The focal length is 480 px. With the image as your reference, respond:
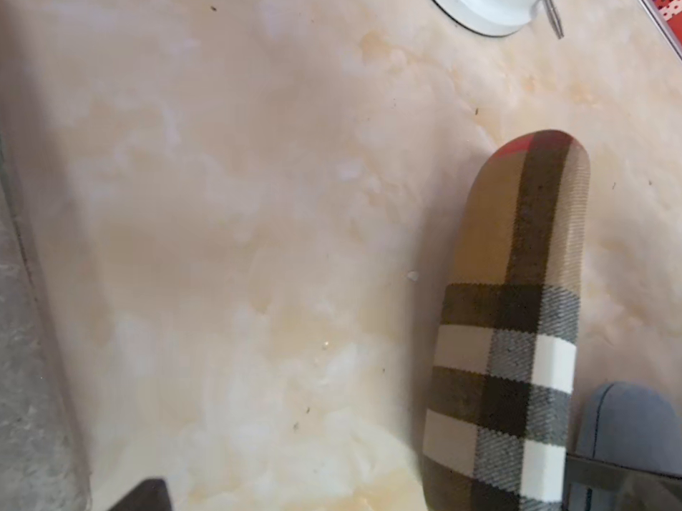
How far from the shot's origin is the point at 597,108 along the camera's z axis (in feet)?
1.05

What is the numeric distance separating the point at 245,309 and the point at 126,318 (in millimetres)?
42

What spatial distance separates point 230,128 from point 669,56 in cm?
38.4

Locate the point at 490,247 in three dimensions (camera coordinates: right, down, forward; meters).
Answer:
(0.061, -0.003, 0.188)

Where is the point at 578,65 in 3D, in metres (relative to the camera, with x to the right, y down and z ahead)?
(0.167, -0.125, 0.316)

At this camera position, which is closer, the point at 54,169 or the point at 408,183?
the point at 54,169

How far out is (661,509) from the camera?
0.262 feet

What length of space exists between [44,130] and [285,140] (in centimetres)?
8.6

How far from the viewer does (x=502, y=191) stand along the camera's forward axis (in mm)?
191

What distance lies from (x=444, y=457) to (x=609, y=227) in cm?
21.1

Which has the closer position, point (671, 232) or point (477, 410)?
point (477, 410)

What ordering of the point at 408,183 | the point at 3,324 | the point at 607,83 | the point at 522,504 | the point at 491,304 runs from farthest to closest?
the point at 607,83 → the point at 408,183 → the point at 491,304 → the point at 522,504 → the point at 3,324

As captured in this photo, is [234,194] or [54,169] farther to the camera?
[234,194]

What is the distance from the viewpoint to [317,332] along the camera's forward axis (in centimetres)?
20.9

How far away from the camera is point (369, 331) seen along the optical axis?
22.0 centimetres

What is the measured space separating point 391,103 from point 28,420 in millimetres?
186

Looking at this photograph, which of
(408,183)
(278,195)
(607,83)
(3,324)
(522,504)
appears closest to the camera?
(3,324)

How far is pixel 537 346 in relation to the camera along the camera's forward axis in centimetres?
16.3

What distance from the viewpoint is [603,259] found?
0.996 feet

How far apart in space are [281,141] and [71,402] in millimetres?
117

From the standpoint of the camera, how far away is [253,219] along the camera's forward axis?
0.664 ft

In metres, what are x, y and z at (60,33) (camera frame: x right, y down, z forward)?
(-0.098, -0.074, 0.179)

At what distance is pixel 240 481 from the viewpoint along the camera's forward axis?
7.47 inches
